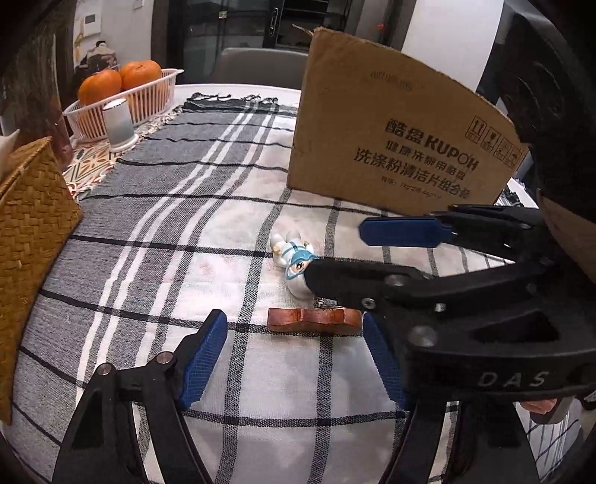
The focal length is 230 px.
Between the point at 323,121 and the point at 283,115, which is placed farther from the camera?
the point at 283,115

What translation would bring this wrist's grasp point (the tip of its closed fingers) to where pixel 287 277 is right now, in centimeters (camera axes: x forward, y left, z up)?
(1.1, 0.5, 2.0)

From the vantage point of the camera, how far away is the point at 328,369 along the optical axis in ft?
0.408

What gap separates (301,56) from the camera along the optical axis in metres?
0.455

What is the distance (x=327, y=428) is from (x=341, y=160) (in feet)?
0.648

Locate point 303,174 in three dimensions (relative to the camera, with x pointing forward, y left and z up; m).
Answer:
(0.198, -0.008, 0.071)

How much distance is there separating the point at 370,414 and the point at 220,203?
0.651ft

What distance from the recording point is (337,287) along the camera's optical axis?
0.091 meters

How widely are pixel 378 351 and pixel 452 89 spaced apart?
18.8 cm

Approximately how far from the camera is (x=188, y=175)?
0.210 m

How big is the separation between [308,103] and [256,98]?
336 millimetres

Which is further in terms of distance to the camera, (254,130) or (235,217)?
(254,130)

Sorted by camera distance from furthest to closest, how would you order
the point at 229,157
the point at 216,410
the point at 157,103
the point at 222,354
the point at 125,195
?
the point at 157,103, the point at 229,157, the point at 125,195, the point at 222,354, the point at 216,410

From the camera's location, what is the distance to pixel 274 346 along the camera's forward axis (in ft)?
0.422

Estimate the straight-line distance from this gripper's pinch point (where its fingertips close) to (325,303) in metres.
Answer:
0.023

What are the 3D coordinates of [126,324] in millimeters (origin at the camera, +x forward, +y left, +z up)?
(115, 111, -47)

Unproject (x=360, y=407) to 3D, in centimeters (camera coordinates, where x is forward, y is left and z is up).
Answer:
(11.1, -3.9, -9.3)

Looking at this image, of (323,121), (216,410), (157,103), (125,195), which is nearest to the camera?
(216,410)

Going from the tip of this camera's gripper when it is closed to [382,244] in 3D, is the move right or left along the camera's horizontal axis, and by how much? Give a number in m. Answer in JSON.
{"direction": "right", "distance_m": 0.056}

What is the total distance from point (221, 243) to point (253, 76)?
582mm

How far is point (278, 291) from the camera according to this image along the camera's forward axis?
15.1 cm

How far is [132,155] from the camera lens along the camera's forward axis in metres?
0.218

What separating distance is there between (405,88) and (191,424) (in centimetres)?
25.7

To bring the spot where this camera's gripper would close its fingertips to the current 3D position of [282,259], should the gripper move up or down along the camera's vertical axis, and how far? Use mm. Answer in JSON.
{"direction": "up", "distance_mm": 31}

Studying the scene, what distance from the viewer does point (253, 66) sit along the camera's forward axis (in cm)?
47.2

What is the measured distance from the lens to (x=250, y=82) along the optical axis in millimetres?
498
